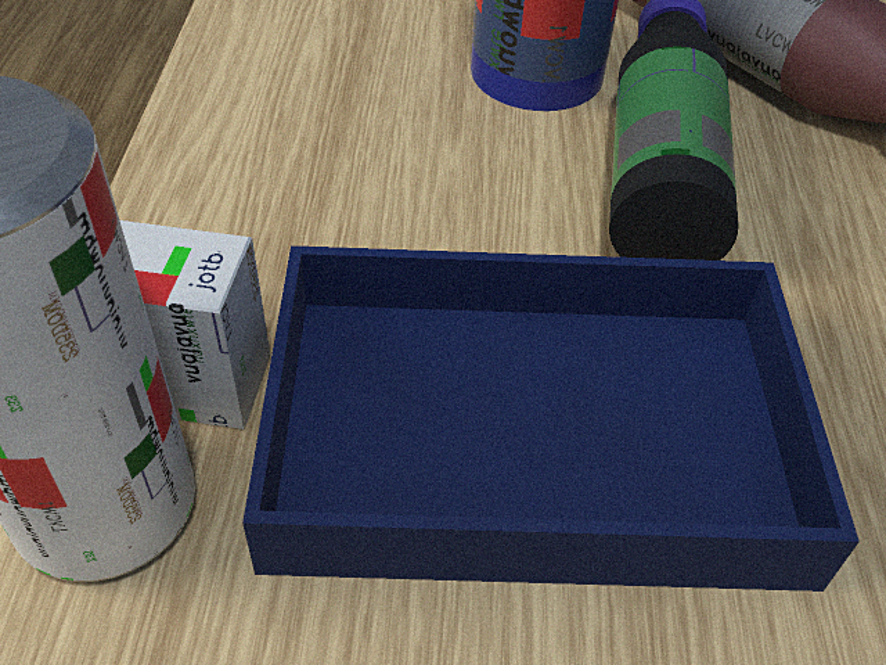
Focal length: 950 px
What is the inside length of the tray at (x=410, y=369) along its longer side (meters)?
About 0.155 meters.
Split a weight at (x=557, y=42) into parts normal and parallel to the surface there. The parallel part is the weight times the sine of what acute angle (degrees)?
About 90°.
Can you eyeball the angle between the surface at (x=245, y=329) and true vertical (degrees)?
About 0°.
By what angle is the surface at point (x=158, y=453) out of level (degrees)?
About 90°.
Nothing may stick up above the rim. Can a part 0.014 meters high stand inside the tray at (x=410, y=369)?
Yes.
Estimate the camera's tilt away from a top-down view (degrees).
About 42°.
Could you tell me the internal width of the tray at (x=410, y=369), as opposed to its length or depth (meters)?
About 0.098 meters.
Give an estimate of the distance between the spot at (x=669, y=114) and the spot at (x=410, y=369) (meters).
About 0.136 meters.
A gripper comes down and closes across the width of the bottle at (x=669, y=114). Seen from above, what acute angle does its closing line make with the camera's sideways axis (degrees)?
About 7°.
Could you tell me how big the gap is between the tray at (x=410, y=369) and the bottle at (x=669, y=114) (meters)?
About 0.018 meters.
